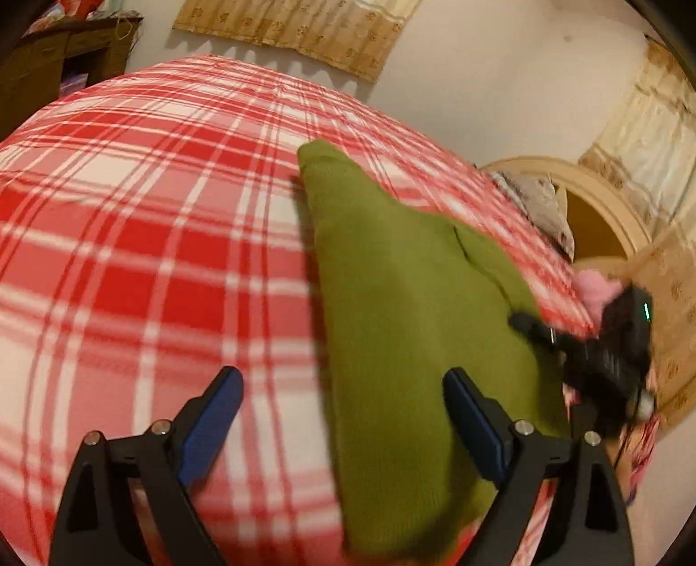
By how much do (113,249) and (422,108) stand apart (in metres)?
2.270

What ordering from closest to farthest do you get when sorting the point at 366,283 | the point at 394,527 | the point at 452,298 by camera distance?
the point at 394,527 → the point at 366,283 → the point at 452,298

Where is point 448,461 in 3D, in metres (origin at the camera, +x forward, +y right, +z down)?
(0.084, 0.039, 0.067)

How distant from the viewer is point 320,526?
7.7cm

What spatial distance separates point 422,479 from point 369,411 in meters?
0.035

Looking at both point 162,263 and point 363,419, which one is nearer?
point 363,419

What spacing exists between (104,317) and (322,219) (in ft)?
0.457

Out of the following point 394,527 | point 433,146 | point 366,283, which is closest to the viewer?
point 394,527

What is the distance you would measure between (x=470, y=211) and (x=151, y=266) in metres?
0.550

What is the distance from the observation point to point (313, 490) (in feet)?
0.289

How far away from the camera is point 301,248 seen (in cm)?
18.5

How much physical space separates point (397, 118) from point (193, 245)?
2.173 meters

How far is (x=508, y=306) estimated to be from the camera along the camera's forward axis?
0.192m

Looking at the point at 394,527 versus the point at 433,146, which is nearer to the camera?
the point at 394,527

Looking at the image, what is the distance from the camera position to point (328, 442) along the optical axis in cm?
10.6

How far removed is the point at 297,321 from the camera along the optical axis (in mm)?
145

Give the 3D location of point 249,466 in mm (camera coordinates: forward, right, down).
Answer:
(84, -38, 70)

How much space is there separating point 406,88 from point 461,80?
481 millimetres

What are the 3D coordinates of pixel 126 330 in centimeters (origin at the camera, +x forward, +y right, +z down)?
(9.1, -9.8, 2.0)

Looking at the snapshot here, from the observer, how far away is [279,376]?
11.8cm

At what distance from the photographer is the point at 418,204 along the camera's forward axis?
1.166ft

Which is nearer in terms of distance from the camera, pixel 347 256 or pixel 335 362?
pixel 335 362

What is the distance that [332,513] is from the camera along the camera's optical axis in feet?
0.273
